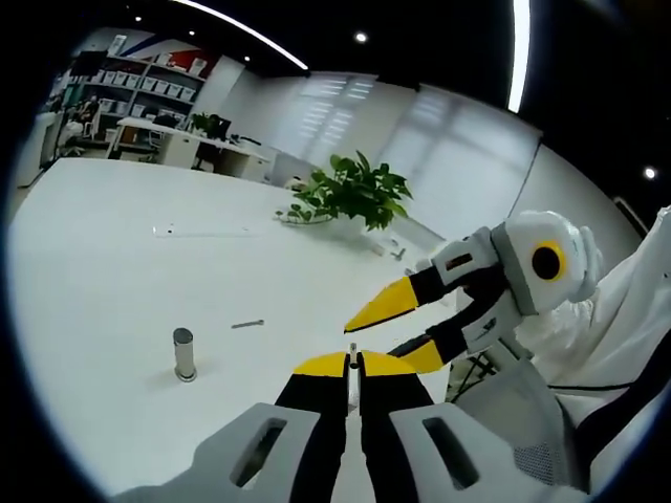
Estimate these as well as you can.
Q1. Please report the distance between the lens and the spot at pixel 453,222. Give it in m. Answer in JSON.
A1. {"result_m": 2.253}

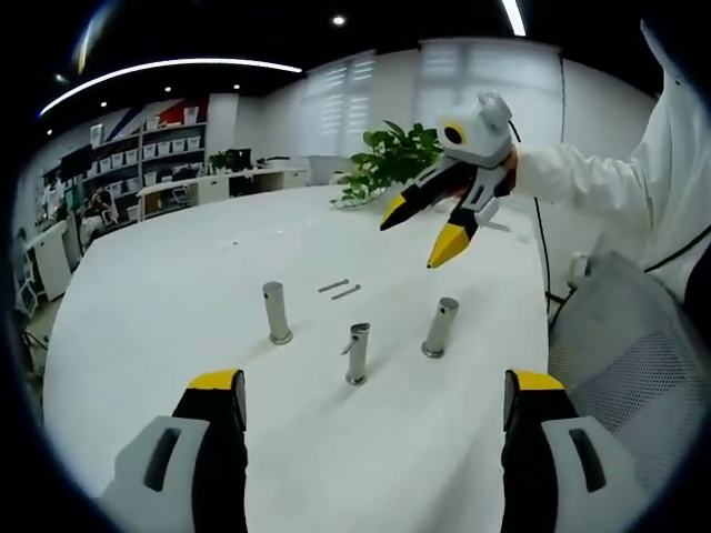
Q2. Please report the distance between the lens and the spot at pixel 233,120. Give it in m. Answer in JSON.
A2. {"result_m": 3.985}

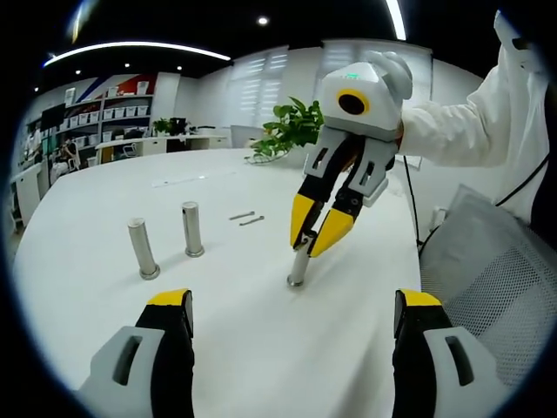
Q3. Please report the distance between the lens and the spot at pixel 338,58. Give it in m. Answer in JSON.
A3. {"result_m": 2.044}

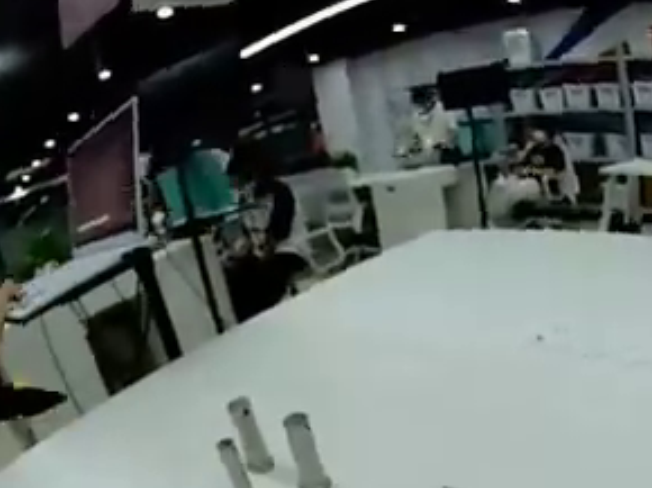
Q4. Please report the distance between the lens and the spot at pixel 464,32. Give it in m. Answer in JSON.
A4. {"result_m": 3.393}

